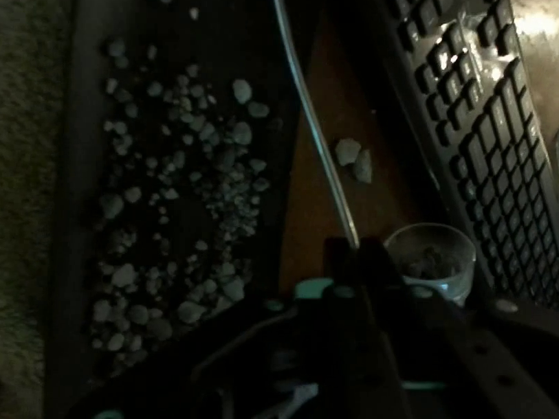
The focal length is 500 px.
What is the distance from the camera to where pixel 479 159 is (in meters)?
0.323

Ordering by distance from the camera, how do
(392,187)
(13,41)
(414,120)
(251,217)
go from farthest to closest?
1. (392,187)
2. (414,120)
3. (251,217)
4. (13,41)

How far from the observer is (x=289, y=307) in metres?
0.121

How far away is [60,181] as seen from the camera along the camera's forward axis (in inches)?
6.49

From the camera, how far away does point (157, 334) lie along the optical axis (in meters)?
0.194

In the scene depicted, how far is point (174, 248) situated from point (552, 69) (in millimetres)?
366

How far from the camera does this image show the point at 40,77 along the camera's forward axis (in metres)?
0.165

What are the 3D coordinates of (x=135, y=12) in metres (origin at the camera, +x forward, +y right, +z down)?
(0.174, -0.050, -0.068)

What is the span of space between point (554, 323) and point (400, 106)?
0.179 metres

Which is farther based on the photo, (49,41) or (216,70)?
(216,70)

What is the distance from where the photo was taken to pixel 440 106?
28.5 cm

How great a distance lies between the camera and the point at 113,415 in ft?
0.274

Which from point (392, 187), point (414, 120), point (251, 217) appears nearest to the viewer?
point (251, 217)

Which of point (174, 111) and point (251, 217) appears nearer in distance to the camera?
point (174, 111)

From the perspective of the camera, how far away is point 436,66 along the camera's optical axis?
279mm

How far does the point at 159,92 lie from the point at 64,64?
33 millimetres

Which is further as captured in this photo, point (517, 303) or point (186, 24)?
point (186, 24)

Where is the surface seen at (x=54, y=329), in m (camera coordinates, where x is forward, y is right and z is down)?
(0.169, -0.077, 0.041)

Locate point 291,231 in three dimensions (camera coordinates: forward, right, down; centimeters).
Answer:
(26.0, 0.6, 1.2)

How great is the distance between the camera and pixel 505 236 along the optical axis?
1.209 ft

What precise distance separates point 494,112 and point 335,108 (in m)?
0.126

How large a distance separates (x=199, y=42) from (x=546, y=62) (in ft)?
1.089

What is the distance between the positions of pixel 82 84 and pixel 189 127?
0.144 feet
